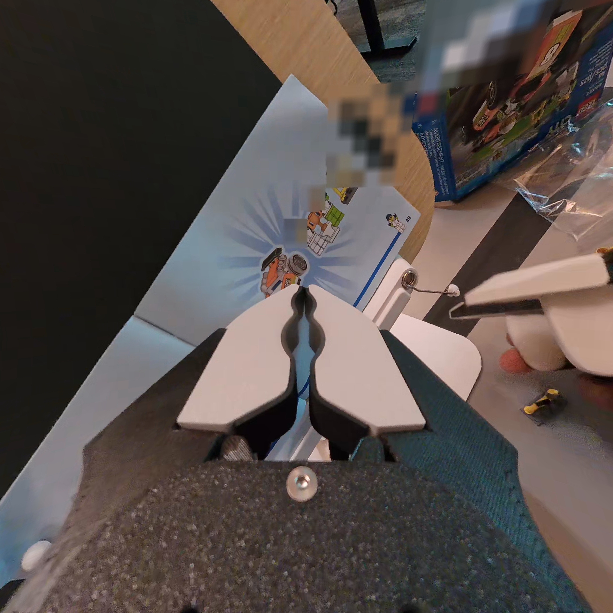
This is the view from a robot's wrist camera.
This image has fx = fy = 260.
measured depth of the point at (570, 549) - 19 centimeters.
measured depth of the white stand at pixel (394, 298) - 15 centimeters.
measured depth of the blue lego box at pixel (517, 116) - 27 centimeters.
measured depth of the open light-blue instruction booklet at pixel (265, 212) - 12 centimeters.
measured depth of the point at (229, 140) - 11 centimeters.
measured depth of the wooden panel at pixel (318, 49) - 12 centimeters.
